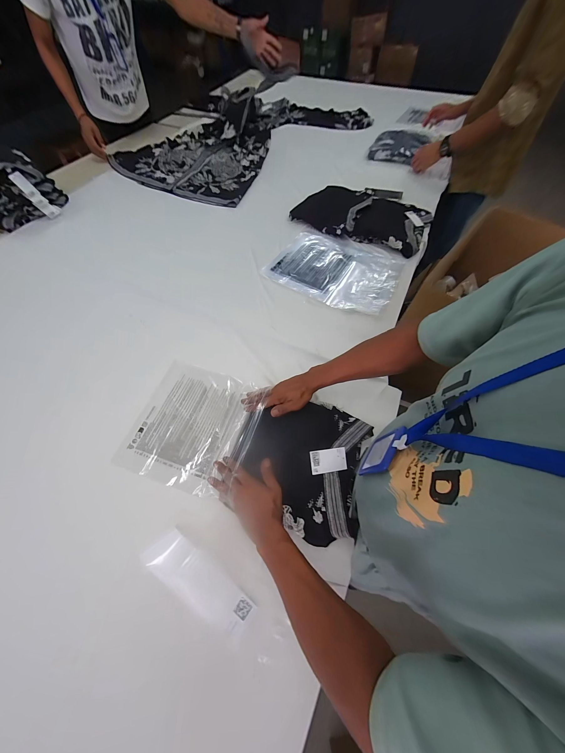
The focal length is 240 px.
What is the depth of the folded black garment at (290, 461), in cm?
50.4
